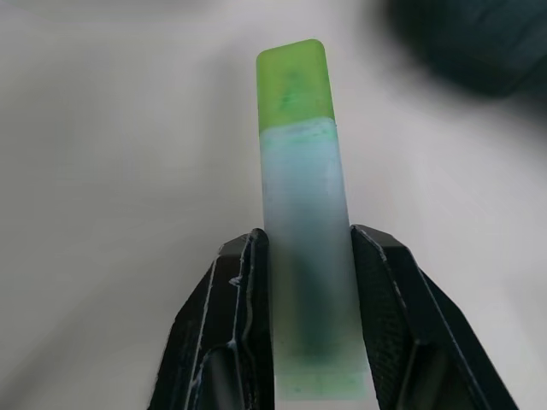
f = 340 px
Operator: From the spot at pixel x=337, y=221, how far is the spot at pixel x=391, y=381?
[A] 1.3 cm
[B] 2.2 cm
[C] 3.9 cm
[D] 0.8 cm
Robot: C
Operator: Compute the depth of the spot at pixel x=271, y=102 in camera coordinates.
[A] 22.6 cm
[B] 10.2 cm
[C] 15.1 cm
Robot: B
Operator: Camera-to-spot at pixel x=326, y=73 range?
[A] 10.5 cm
[B] 6.4 cm
[C] 3.9 cm
[D] 17.1 cm
Robot: A
